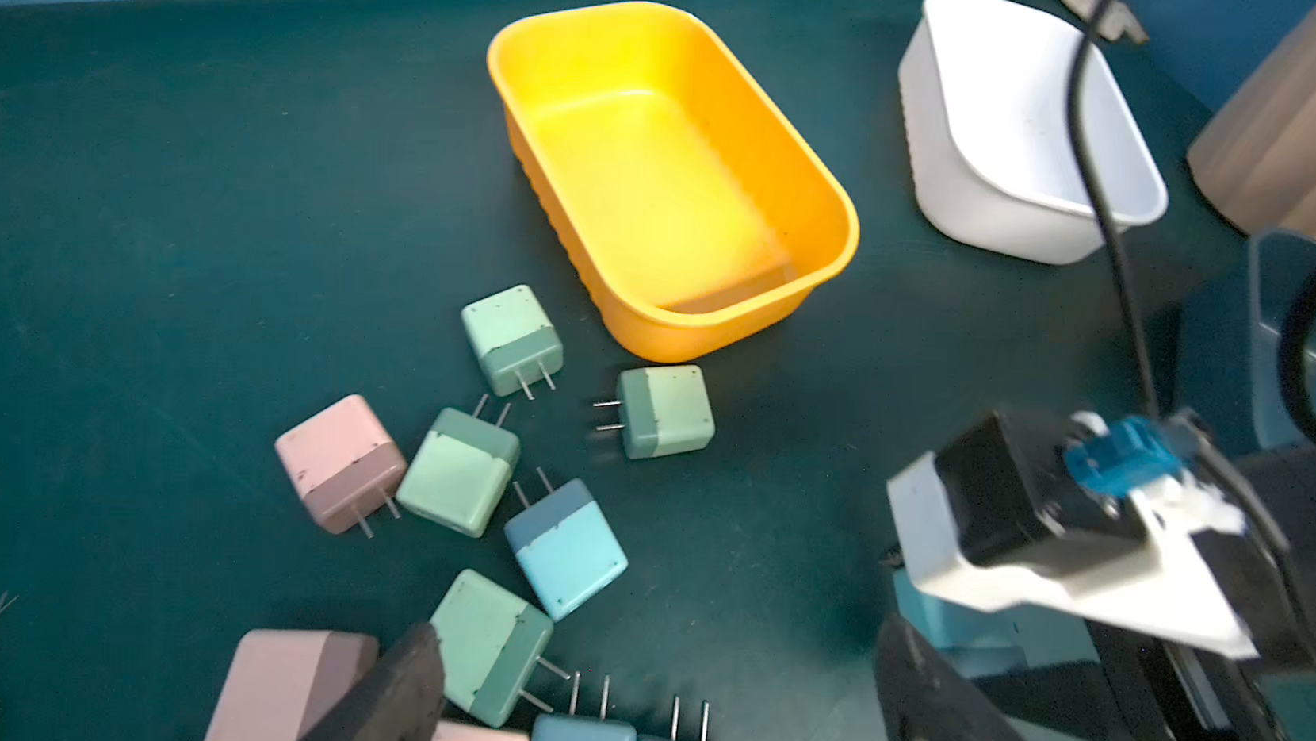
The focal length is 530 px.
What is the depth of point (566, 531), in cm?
23.6
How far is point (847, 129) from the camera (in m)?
0.437
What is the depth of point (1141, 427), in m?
0.117
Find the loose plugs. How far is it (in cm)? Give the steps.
Location: (460, 470)
Endpoints: (423, 438), (506, 481)
Span in the image = √((506 - 423)² + (481 - 438)²) = 93 px
True span ≈ 4.3 cm
Depth = focal length × true span / span in the image = 530 × 4.3 / 93 = 24.5 cm
